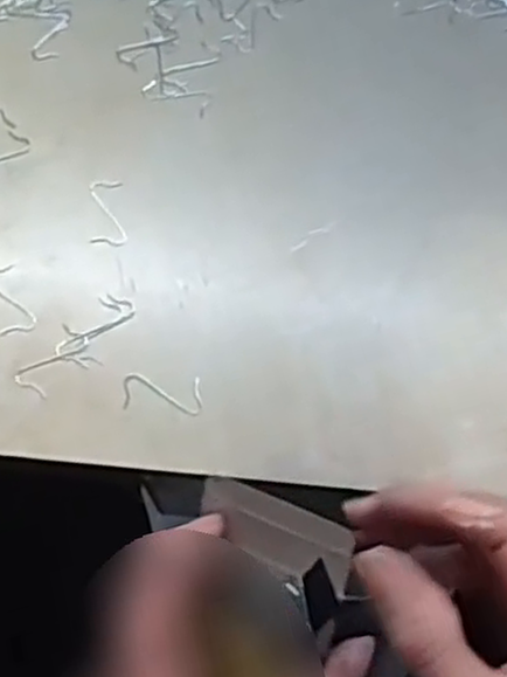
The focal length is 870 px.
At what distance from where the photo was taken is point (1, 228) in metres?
0.406

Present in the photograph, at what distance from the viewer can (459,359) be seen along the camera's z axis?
408 mm

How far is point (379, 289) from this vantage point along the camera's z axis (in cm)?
41.4

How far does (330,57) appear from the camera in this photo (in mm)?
460

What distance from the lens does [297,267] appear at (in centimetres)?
41.2

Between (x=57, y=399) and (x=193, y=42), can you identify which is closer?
(x=57, y=399)

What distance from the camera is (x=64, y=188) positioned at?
1.364 feet

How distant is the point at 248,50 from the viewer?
458 mm

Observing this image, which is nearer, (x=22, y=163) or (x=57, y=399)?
(x=57, y=399)

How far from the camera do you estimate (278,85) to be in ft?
1.474

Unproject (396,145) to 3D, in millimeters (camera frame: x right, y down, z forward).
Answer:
(72, -98, 441)

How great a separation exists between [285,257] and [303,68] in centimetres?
11.4

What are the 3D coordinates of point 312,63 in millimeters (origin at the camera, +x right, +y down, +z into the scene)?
(31, -147, 457)

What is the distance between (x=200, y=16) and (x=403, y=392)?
22.9 cm

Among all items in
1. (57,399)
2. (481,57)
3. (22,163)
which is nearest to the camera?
(57,399)

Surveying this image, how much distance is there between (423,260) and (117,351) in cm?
15.2

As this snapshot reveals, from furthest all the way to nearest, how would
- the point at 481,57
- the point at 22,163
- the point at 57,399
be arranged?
1. the point at 481,57
2. the point at 22,163
3. the point at 57,399

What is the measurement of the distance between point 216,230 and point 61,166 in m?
0.084

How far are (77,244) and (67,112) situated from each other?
7.5cm

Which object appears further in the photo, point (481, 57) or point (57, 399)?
point (481, 57)

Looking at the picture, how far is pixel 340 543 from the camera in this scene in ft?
0.981

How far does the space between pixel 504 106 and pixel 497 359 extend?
141 mm

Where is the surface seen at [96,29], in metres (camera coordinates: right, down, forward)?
(-0.084, -0.166, 0.450)
